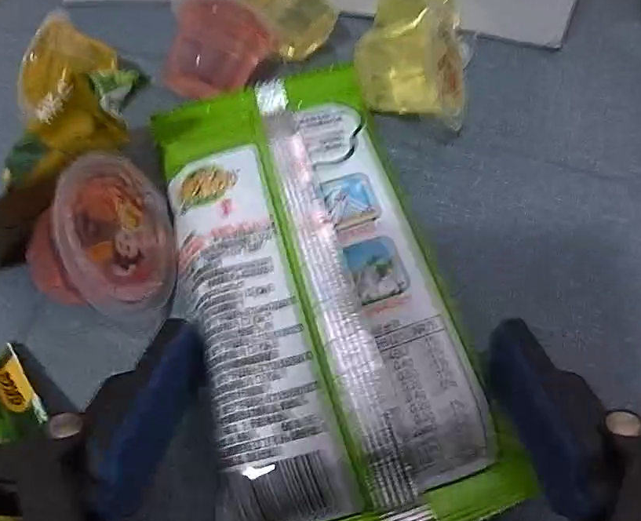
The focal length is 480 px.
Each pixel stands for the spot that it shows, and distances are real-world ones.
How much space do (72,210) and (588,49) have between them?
22.1 cm

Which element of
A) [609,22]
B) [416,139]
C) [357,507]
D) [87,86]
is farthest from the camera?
[609,22]

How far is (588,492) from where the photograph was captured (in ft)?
0.208

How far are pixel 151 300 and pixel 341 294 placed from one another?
2.12 inches

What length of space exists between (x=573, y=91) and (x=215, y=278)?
160 millimetres

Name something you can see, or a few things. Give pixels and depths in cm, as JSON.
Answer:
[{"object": "long green-edged snack packet", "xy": [326, 287], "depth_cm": 12.1}]

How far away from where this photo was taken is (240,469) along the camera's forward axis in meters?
0.105

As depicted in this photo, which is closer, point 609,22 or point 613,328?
point 613,328

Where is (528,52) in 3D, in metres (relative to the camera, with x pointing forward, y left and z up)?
(0.186, -0.093, 0.091)

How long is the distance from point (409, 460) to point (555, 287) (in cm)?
7.0

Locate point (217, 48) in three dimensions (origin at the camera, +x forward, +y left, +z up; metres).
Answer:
(0.162, 0.039, 0.077)

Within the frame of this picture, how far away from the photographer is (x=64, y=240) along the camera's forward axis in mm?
108

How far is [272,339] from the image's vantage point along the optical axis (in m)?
0.116

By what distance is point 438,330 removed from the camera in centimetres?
11.5

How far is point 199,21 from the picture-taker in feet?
0.525

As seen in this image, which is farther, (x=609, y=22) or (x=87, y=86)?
(x=609, y=22)

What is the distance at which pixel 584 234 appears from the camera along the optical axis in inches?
5.52

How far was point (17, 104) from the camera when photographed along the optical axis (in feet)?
0.632
